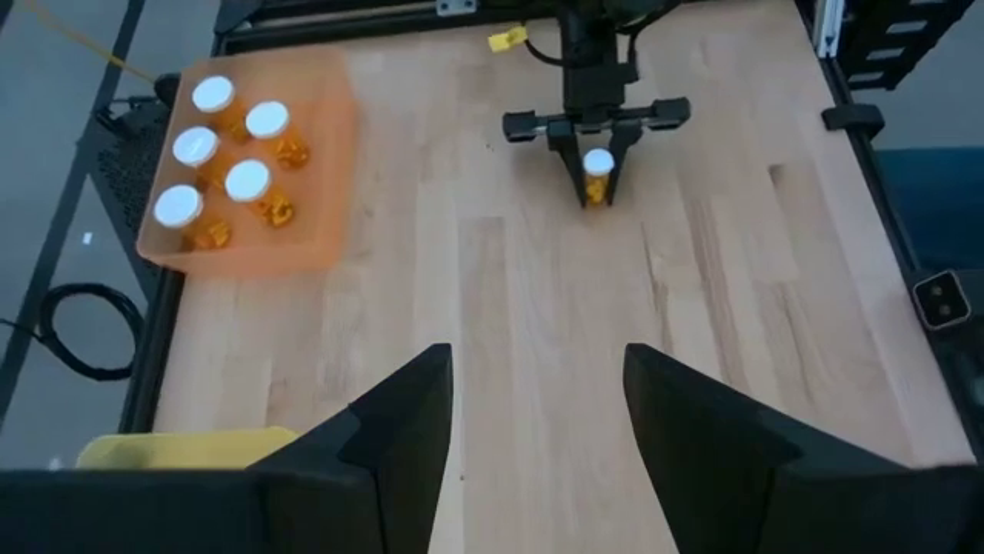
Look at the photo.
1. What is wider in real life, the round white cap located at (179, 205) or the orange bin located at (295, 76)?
the orange bin
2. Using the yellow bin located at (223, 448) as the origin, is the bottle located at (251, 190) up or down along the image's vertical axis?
up
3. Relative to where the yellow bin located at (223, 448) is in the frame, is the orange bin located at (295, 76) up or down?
up
